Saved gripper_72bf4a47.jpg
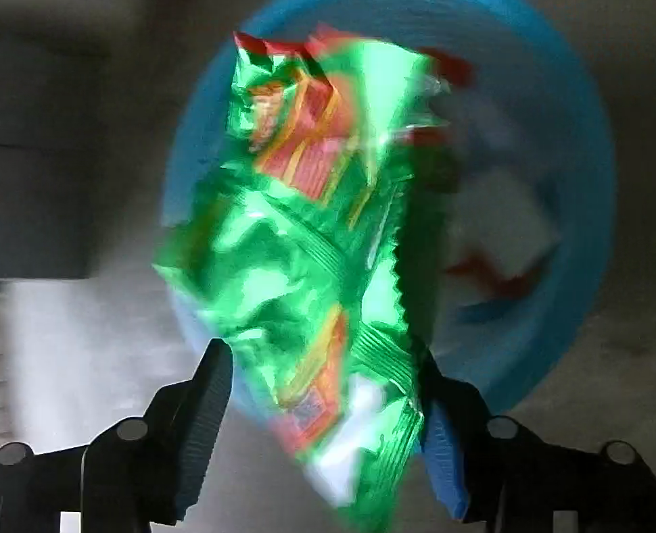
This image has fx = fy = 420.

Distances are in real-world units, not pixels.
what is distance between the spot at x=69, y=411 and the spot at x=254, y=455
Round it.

Approximately 35 in.

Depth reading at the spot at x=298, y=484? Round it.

Approximately 22 in.

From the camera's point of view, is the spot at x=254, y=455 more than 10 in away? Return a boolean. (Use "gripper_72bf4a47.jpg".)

True

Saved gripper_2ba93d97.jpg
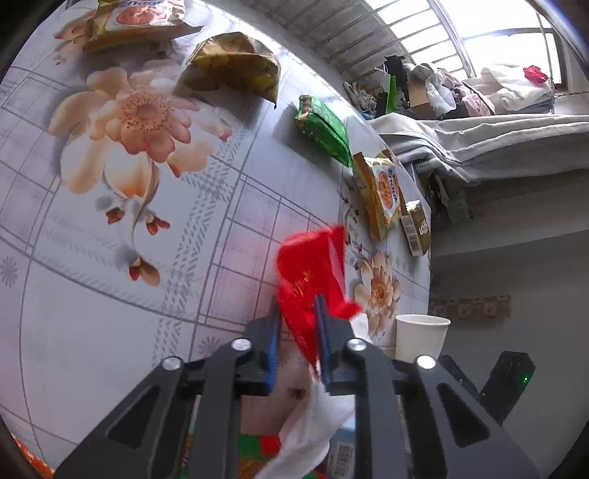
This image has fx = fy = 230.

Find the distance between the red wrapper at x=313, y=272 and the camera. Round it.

Approximately 5 in.

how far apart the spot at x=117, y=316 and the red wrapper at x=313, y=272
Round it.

Approximately 4 in.

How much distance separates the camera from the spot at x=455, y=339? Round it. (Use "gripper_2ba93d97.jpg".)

Approximately 53 in.

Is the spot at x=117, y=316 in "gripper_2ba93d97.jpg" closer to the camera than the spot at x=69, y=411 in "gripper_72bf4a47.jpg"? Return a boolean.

True

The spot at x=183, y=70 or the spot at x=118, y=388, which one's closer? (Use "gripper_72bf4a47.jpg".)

The spot at x=183, y=70.

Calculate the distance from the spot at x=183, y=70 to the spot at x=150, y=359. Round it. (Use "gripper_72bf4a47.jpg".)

Approximately 23 in.

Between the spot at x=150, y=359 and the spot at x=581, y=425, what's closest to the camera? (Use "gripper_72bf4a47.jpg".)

The spot at x=581, y=425.

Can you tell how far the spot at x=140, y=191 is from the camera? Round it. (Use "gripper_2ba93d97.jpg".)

Approximately 4 in.

